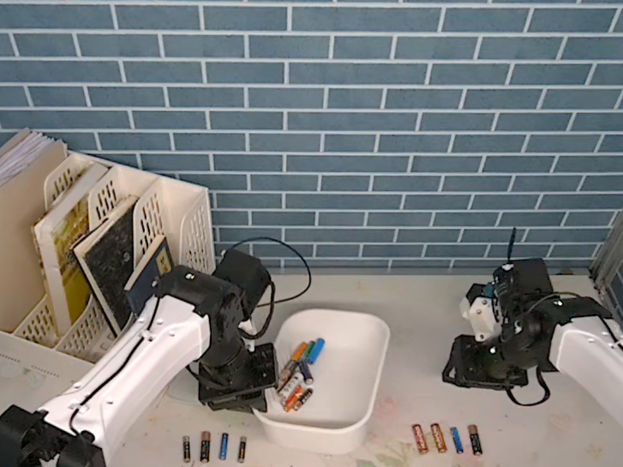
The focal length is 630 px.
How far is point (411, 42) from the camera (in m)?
0.92
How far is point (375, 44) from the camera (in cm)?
92.5
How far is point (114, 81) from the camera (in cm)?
96.9
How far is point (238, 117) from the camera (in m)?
1.01
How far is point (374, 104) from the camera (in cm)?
99.9
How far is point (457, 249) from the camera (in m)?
1.24
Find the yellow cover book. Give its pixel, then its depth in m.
(55, 236), 0.916 m
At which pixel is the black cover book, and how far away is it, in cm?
(105, 256), 99.5 cm
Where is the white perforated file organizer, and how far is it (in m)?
(64, 321), 1.056 m
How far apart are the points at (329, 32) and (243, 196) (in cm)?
32.9
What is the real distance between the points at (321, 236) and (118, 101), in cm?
45.2
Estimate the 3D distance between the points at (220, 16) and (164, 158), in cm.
26.1
